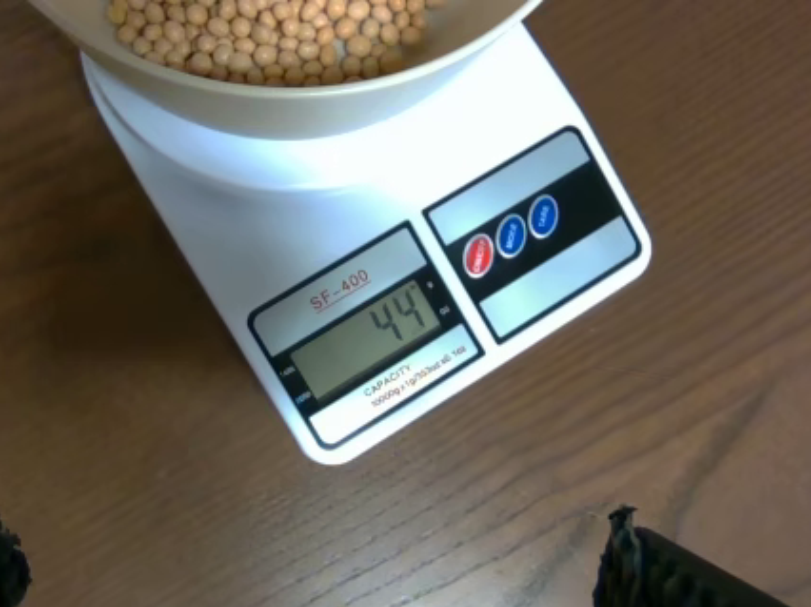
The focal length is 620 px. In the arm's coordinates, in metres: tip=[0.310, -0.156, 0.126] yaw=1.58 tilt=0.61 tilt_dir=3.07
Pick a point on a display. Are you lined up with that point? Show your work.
Display: pixel (383, 330)
Spot straight below the gripper: (291, 489)
Gap right in the picture: about 0.031 m
Gap up in the picture: about 0.057 m
Picture right, in the arm's axes = (cos(yaw), sin(yaw)) = (cos(1.58), sin(1.58)) = (-0.009, 1.000)
Picture up, in the arm's axes = (-sin(yaw), cos(yaw)) = (-1.000, -0.009)
Move = gap right * picture right + gap up * picture up = 0.031 * (-0.009, 1.000) + 0.057 * (-1.000, -0.009) = (-0.057, 0.030) m
New position = tip + move = (0.310, -0.156) + (-0.057, 0.030) = (0.253, -0.126) m
Length of the move = sqrt((-0.057)^2 + 0.030^2) = 0.064 m
Lined up (within 0.02 m)? 0.064 >= 0.02, so no
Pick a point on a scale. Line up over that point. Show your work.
Scale: pixel (400, 244)
Spot straight below the gripper: (291, 489)
Gap right in the picture: about 0.037 m
Gap up in the picture: about 0.087 m
Picture right, in the arm's axes = (cos(yaw), sin(yaw)) = (cos(1.58), sin(1.58)) = (-0.009, 1.000)
Picture up, in the arm's axes = (-sin(yaw), cos(yaw)) = (-1.000, -0.009)
Move = gap right * picture right + gap up * picture up = 0.037 * (-0.009, 1.000) + 0.087 * (-1.000, -0.009) = (-0.087, 0.036) m
New position = tip + move = (0.310, -0.156) + (-0.087, 0.036) = (0.223, -0.120) m
Length of the move = sqrt((-0.087)^2 + 0.036^2) = 0.094 m
Already lined up (within 0.02 m)? 0.094 >= 0.02, so no
